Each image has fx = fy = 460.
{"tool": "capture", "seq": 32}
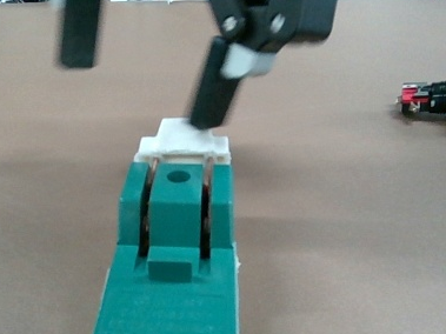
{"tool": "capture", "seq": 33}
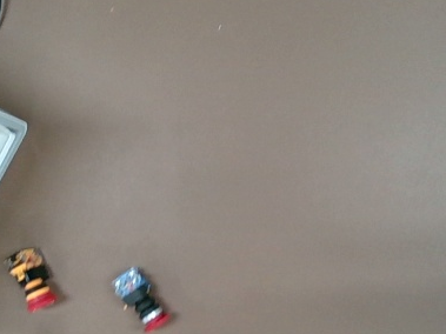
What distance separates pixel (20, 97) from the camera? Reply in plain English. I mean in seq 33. The scene depth at pixel (20, 97) is 583 mm.
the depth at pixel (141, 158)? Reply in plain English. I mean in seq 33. Looking through the camera, pixel (141, 158) is about 575 mm away.
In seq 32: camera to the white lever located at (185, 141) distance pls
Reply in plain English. Relative to the camera, the white lever located at (185, 141) sits at a depth of 197 mm.
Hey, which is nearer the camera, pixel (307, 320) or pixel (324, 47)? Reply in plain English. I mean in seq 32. Looking at pixel (307, 320) and pixel (324, 47), what sits nearer the lens is pixel (307, 320).
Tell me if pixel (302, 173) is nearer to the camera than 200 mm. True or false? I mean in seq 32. False.
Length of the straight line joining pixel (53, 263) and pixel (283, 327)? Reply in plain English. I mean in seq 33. The straight-line distance between pixel (53, 263) and pixel (283, 327) is 304 mm.
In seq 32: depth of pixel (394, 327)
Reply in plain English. Relative to the camera, pixel (394, 327) sits at a depth of 177 mm.
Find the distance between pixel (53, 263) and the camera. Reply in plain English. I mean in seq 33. The z-distance from the camera to pixel (53, 263) is 566 mm.
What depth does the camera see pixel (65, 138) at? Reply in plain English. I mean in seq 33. The photo places pixel (65, 138) at a depth of 578 mm.
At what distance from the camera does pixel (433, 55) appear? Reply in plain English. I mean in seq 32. Pixel (433, 55) has a depth from the camera of 462 mm.
